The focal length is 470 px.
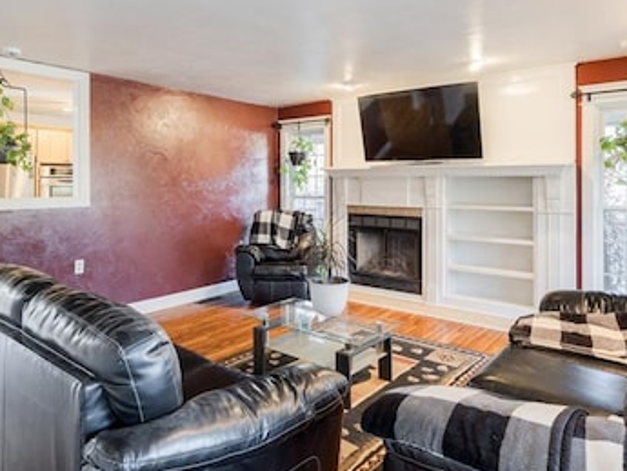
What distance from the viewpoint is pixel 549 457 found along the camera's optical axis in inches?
42.5

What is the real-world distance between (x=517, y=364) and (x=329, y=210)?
3.50 metres

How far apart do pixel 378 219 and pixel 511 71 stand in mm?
1954

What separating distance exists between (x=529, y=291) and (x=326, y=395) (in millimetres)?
3616

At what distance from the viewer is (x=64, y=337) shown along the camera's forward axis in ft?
4.47

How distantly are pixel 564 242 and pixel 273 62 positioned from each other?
2919 millimetres

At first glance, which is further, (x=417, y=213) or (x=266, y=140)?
(x=266, y=140)

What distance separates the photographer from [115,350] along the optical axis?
1237 mm

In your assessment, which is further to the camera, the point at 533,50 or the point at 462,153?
the point at 462,153

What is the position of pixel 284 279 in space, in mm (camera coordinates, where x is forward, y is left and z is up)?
(4877, 317, -416)

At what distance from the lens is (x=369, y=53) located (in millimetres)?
3652

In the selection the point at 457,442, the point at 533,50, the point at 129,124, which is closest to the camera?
the point at 457,442

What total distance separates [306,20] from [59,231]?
2.86 m

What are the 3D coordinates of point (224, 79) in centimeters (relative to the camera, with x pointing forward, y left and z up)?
(443, 89, 156)

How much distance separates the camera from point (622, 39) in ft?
11.0

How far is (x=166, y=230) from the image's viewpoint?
495 centimetres

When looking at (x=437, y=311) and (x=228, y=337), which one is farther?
(x=437, y=311)

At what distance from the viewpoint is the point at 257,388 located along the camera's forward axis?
4.86 ft

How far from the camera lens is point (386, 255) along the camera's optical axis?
5357mm

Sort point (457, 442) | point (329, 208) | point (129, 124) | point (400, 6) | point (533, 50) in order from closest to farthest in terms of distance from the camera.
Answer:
point (457, 442) < point (400, 6) < point (533, 50) < point (129, 124) < point (329, 208)

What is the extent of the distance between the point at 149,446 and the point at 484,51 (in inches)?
141

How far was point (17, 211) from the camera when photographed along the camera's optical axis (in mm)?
3766

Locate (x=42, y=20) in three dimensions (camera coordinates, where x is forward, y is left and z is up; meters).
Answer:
(2.73, 1.72, 1.36)
